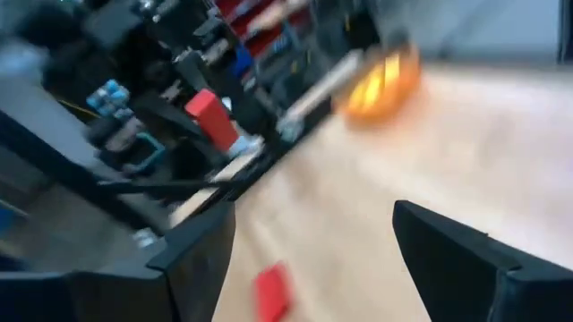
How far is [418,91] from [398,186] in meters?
0.263

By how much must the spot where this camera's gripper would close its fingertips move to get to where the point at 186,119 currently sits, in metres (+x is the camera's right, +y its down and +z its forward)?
(-0.108, -0.060, 0.167)

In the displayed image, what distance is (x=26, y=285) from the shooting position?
3.4 cm

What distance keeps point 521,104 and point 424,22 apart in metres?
2.772

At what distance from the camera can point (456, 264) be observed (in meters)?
0.072

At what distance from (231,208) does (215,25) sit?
0.942 feet

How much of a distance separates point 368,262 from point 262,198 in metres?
0.313

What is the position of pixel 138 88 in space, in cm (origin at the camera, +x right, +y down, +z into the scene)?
(-15.3, -7.6, 29.2)

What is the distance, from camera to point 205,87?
0.295 metres

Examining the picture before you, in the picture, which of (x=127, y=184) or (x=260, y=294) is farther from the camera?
(x=127, y=184)

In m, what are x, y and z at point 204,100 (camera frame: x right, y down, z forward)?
(-0.074, -0.055, 0.255)

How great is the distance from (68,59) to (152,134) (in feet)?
0.371

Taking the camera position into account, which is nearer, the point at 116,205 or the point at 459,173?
the point at 459,173

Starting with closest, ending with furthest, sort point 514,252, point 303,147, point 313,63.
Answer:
1. point 514,252
2. point 303,147
3. point 313,63

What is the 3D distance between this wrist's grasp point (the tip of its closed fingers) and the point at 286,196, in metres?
0.512

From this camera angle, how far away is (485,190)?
38.6 centimetres

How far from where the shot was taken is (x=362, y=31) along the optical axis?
102.41 inches

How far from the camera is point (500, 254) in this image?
6.6 cm

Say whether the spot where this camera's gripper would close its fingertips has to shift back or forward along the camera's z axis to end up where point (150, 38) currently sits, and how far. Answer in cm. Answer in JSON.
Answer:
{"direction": "forward", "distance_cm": 17.3}

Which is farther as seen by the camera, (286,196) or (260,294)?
(286,196)

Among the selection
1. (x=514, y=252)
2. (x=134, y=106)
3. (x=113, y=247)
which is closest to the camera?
(x=514, y=252)

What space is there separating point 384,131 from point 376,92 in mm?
89

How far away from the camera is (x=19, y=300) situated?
3.5 cm

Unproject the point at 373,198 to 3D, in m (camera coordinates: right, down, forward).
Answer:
(0.143, 0.059, 0.483)

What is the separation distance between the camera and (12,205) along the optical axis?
13.993 ft

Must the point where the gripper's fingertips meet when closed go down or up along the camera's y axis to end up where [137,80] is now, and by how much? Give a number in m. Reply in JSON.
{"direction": "up", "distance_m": 0.103}

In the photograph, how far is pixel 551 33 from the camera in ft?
5.743
